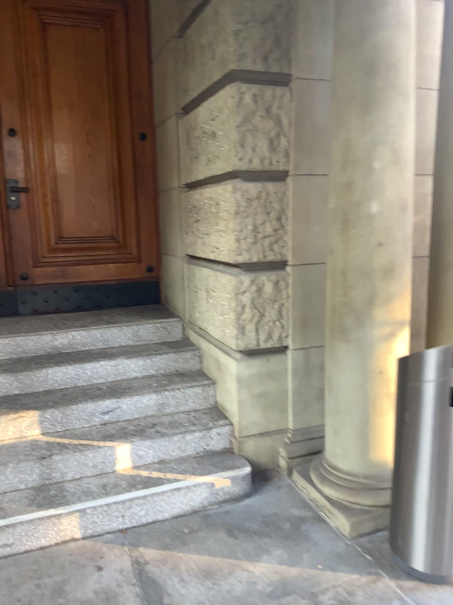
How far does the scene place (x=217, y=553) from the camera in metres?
2.33

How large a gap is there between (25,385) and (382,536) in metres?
2.22

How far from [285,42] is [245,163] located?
2.26 feet

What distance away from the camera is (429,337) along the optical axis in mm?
3262

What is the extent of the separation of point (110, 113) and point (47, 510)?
299 cm

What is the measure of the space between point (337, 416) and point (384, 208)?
106 cm

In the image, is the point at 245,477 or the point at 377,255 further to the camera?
the point at 245,477

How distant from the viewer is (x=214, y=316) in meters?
3.19

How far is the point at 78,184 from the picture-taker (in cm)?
403

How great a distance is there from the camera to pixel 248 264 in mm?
2852

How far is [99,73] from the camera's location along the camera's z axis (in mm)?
3973

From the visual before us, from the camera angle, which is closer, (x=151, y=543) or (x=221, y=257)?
(x=151, y=543)

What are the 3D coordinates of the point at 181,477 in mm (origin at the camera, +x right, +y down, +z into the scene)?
(-239, 987, 2729)

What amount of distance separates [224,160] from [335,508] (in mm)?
1972

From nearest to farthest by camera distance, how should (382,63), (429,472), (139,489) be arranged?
(429,472) < (382,63) < (139,489)

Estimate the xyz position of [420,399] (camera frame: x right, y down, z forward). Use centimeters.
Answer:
(78, 42, 202)

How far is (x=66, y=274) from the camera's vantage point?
13.4ft

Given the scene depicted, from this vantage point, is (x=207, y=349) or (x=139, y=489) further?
(x=207, y=349)

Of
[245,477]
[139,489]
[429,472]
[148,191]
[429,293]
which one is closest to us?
[429,472]

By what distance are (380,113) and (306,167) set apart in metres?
0.64

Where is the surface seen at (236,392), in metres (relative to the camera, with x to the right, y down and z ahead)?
(0.06, 0.57, 2.96)

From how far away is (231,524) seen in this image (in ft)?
8.31

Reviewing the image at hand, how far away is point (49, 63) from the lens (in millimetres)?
3840
